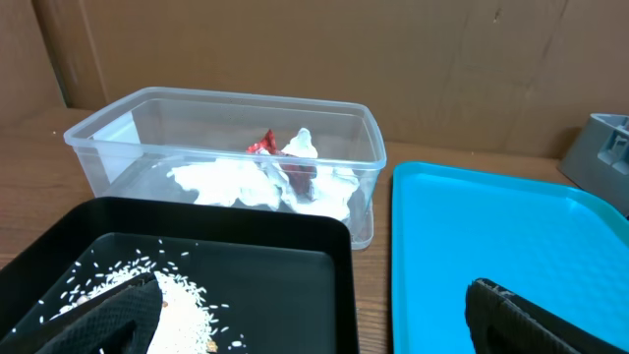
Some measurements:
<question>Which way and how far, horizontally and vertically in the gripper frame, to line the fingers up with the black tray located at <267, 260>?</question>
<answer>0.048 m to the left, 0.145 m down</answer>
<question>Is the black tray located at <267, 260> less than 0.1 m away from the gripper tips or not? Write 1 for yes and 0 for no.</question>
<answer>0</answer>
